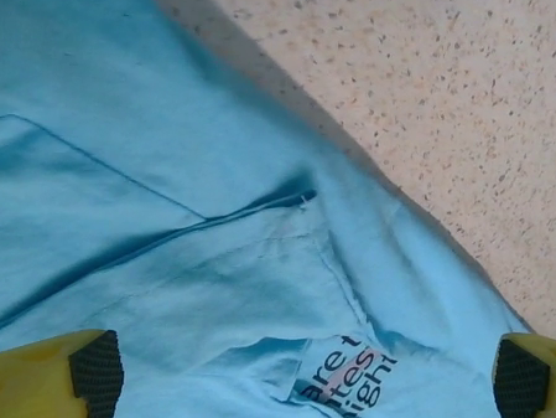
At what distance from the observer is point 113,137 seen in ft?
0.49

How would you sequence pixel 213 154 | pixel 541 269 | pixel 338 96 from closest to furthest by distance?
1. pixel 213 154
2. pixel 338 96
3. pixel 541 269

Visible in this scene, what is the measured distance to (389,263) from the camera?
23.1 cm

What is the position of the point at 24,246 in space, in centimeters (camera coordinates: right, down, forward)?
(-8.3, 1.2, 16.0)

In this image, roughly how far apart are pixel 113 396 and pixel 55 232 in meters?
0.08

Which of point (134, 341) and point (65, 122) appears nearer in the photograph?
point (65, 122)

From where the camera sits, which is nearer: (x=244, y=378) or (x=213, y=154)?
(x=213, y=154)

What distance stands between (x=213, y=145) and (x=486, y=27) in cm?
15.2

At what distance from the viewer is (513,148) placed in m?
0.27

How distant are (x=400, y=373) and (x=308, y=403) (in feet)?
0.24

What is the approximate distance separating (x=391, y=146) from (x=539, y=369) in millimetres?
160

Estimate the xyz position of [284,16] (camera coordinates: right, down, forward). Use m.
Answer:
(0.002, -0.072, 0.176)

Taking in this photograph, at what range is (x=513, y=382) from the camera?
0.09 meters

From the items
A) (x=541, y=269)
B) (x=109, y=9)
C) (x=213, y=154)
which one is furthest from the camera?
(x=541, y=269)

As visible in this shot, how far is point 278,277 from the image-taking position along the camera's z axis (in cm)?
18.8

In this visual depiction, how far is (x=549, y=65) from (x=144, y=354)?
0.25 metres

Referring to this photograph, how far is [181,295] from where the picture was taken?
0.587ft

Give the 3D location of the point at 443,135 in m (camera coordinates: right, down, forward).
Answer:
(0.084, -0.037, 0.238)

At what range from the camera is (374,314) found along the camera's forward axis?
250 millimetres

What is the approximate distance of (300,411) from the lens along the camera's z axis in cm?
25.9

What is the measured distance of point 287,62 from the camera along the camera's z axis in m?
0.18

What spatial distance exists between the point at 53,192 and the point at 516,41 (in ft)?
0.74

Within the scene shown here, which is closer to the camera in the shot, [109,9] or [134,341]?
[109,9]
